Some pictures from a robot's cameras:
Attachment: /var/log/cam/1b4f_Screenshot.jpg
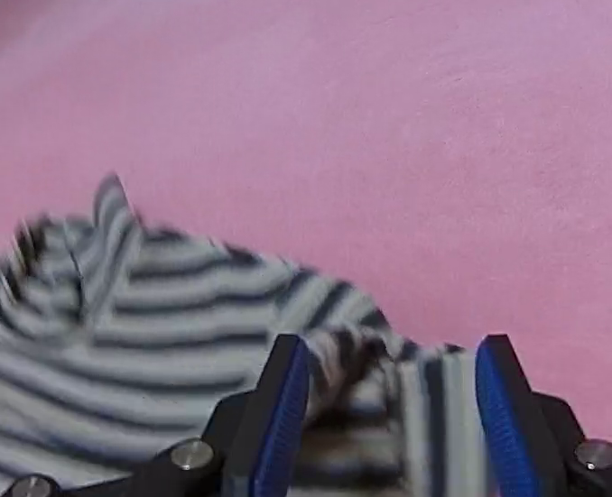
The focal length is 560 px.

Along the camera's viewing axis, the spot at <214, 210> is 300 mm out.
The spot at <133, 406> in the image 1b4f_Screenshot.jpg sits 221 mm from the camera.
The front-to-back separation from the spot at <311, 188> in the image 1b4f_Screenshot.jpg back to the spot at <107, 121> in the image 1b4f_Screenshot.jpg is 172 mm.
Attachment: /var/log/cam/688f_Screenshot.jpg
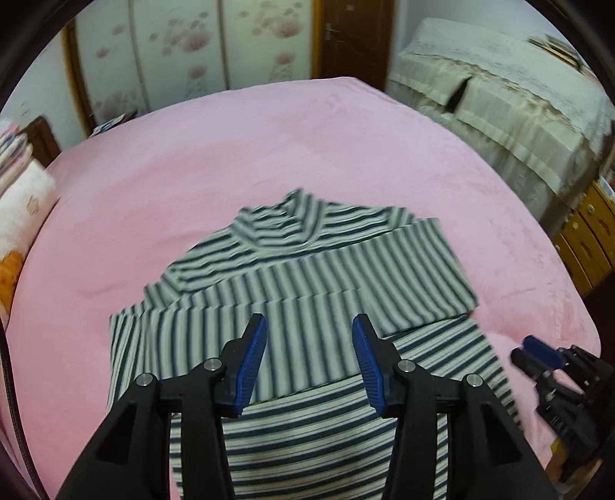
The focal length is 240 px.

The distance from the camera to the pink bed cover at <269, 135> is 574 mm.
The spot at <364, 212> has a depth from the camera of 368 mm.
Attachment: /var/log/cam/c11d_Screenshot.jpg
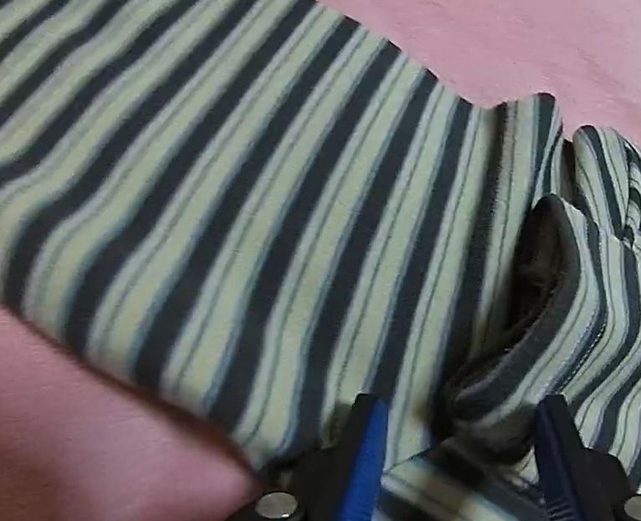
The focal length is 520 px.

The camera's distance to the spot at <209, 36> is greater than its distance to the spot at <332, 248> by 21 mm.
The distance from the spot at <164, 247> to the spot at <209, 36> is 74 mm.
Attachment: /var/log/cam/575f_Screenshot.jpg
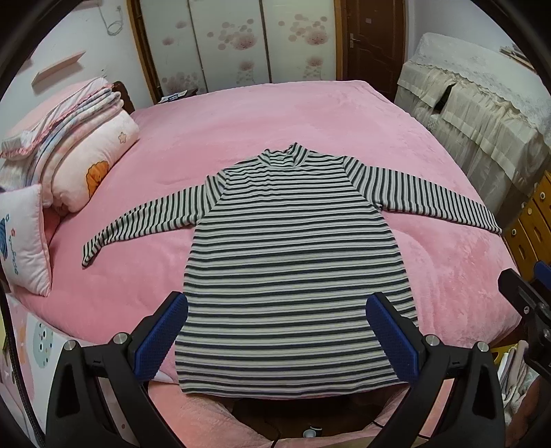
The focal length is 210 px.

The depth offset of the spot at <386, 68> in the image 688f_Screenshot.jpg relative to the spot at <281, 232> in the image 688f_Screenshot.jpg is 1681 mm.
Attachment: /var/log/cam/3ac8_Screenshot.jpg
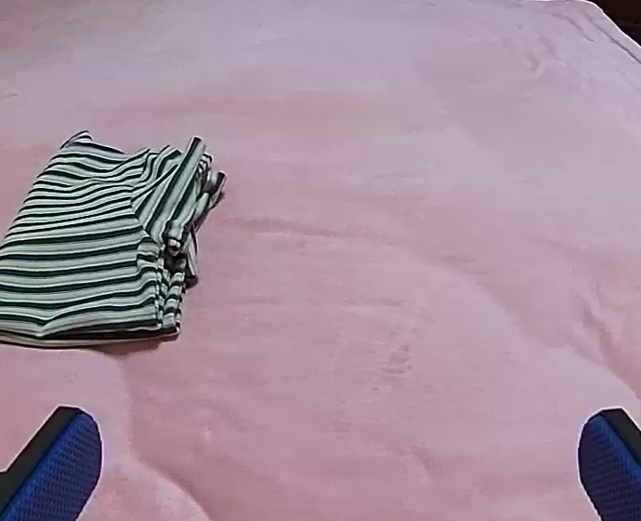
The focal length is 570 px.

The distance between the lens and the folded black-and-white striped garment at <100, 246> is 530 mm.
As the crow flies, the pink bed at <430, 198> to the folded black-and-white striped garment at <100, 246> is 376 mm.
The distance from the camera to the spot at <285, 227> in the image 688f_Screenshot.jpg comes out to 347 mm.
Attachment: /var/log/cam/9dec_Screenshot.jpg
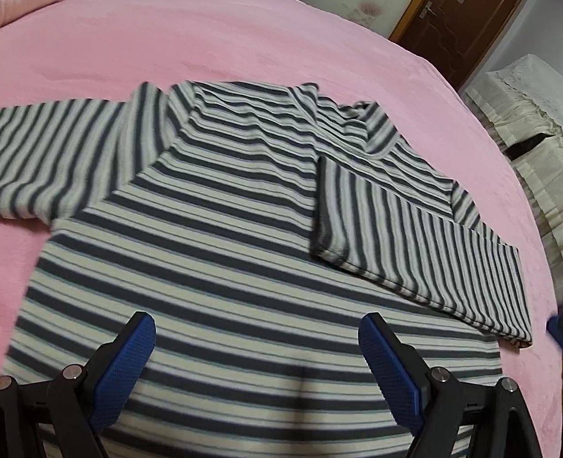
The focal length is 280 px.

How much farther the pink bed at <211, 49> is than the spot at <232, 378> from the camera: 201 mm.
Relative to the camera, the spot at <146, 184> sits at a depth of 164 mm.
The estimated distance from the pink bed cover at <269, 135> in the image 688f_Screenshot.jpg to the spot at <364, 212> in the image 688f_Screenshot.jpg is 385 mm.
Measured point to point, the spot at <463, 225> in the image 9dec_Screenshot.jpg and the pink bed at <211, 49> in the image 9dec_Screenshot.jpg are 409 mm apart.
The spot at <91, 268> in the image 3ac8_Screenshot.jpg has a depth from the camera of 516 mm.
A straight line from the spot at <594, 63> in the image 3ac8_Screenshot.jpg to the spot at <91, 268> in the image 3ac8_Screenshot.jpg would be 1043 mm long.
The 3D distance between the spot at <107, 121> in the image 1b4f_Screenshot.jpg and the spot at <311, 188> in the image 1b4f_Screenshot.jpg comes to 259 mm.
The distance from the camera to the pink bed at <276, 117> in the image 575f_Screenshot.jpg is 829 mm.
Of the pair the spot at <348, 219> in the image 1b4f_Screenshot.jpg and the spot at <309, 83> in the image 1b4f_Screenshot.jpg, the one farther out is the spot at <309, 83> in the image 1b4f_Screenshot.jpg.
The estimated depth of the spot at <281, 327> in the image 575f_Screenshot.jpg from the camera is 319 mm.
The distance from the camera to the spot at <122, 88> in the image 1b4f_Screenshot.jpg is 488 mm.
